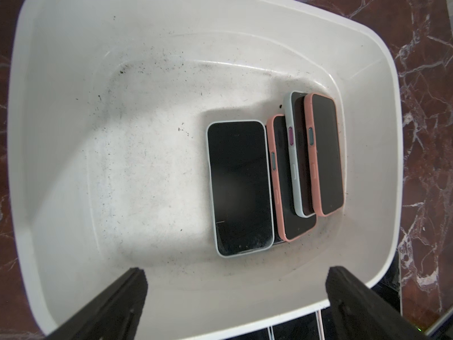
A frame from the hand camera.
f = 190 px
How much lateral travel brings the tool tip in line with the pink-cased phone located at [320, 114]?
right: 10.7 centimeters

Robot, how far up or down in your own frame do you need to shift to line up with the pink-cased phone located at [320, 114]?
up: 3.8 centimeters

Robot self-check: advance 10 centimeters in gripper direction; still short of the pink-cased phone located at [320, 114]?
yes

